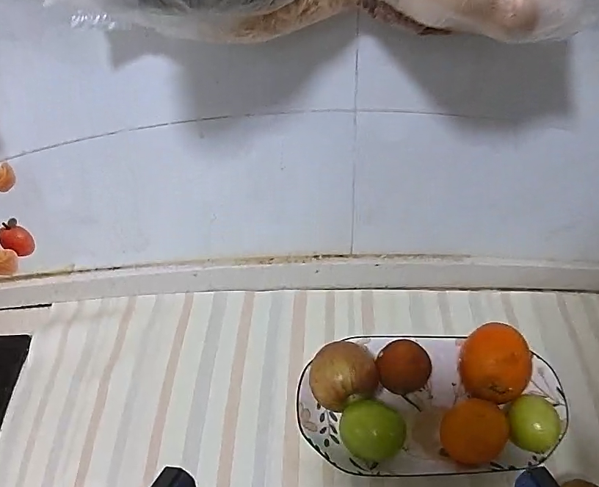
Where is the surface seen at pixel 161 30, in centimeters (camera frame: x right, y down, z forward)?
(-11.5, -18.0, 33.2)

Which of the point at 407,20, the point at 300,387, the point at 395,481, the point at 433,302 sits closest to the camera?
the point at 407,20

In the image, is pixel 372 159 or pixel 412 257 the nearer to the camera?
pixel 372 159

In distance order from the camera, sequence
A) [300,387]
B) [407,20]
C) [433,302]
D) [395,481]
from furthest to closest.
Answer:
[433,302] > [300,387] > [395,481] > [407,20]

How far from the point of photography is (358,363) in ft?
1.280

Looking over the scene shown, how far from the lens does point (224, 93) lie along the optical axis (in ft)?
1.347

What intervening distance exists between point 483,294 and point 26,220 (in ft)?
1.951

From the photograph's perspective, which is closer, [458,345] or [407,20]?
[407,20]

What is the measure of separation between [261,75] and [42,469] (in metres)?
0.458

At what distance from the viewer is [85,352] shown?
0.509 meters

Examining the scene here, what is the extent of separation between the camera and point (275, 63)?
38.9 cm

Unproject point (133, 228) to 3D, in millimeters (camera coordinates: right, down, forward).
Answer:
(-199, -25, 521)

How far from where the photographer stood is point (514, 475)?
35.1 centimetres

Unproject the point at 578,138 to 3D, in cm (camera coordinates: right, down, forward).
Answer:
(28.7, -12.8, 40.6)

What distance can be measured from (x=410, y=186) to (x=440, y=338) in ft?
0.547

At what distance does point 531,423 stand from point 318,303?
0.937 feet

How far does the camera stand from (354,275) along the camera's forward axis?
542 millimetres

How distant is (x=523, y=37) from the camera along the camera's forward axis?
26.5 centimetres

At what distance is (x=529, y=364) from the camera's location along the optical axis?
375 mm

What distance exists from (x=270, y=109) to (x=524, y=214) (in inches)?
12.05

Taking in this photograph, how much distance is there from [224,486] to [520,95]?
47.1 cm

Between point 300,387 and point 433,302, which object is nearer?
point 300,387

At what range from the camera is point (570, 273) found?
0.519 meters
